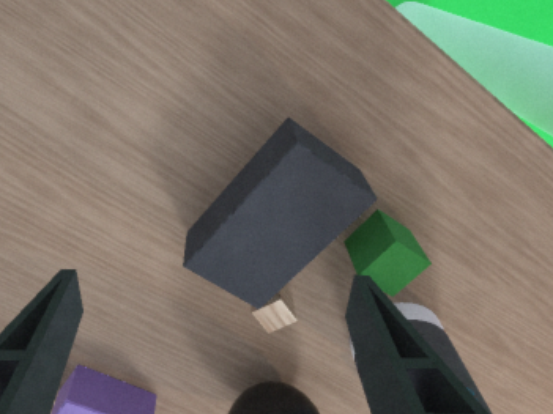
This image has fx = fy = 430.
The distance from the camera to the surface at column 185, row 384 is 35.0cm.
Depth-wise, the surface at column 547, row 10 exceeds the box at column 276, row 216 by 74.0cm.
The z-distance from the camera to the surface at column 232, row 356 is 33.7cm.
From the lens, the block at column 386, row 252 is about 25.4cm away.
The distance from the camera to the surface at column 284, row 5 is 20.3cm.
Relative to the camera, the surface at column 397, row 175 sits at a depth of 26.4cm.
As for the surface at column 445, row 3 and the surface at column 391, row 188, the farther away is the surface at column 445, row 3.
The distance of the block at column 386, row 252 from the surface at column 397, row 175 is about 4.6cm.
